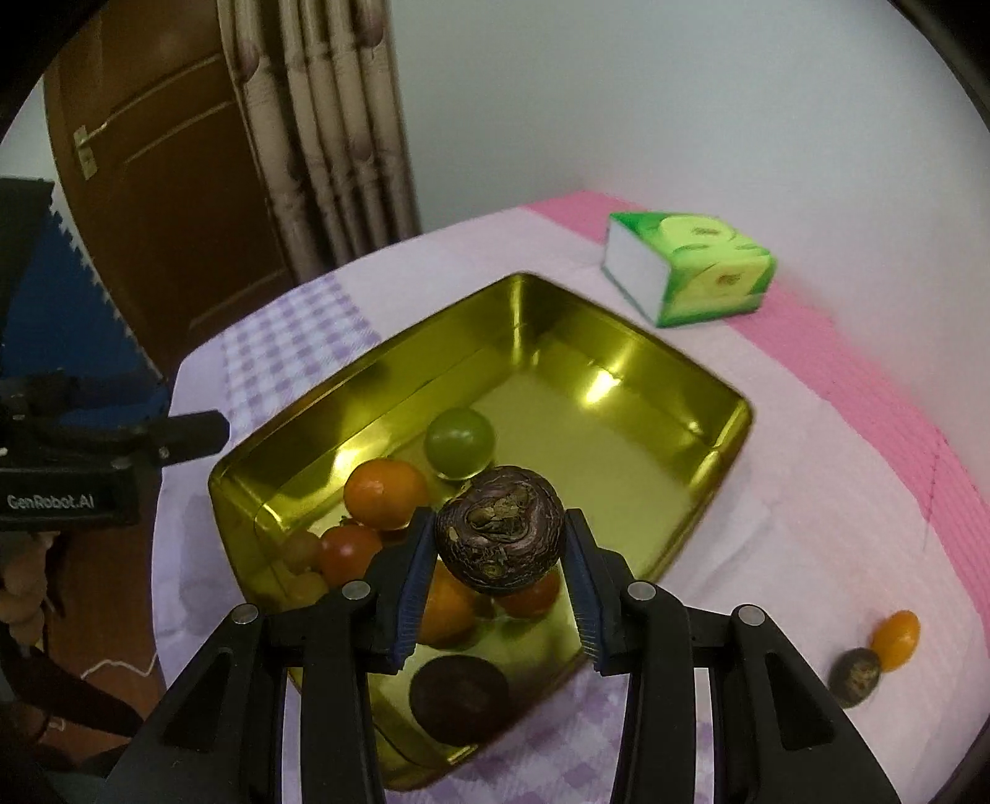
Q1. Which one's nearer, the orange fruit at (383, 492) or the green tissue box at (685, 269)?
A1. orange fruit

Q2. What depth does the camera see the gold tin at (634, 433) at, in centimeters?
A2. 21.6

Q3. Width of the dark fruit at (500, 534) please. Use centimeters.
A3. 3.9

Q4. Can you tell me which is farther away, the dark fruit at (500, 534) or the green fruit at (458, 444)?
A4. green fruit

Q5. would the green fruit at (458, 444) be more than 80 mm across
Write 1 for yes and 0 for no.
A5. 0

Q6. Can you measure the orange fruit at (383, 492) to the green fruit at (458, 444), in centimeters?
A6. 4.3

